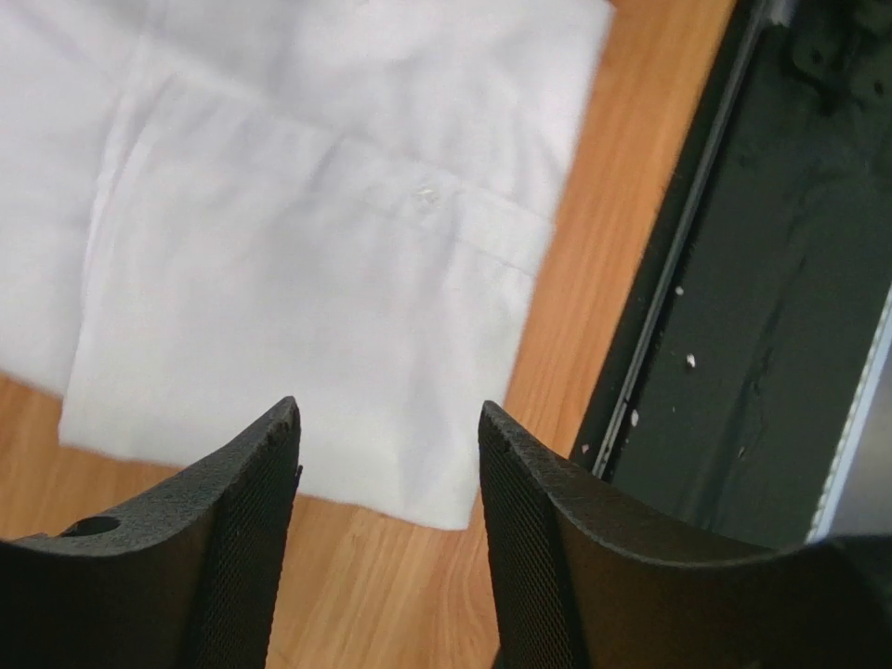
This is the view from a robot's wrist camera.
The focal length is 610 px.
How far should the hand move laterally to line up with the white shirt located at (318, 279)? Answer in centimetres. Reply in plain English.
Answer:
The off-center distance of the white shirt located at (318, 279) from the gripper centerline is 3.6 centimetres left.
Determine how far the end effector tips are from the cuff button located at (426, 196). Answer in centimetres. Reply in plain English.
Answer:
The separation between the fingertips and the cuff button located at (426, 196) measures 17.9 centimetres.
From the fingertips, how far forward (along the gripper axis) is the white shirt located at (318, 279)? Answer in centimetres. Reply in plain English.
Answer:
Depth-wise, along the approach, the white shirt located at (318, 279) lies in front of the fingers by 12.9 centimetres.
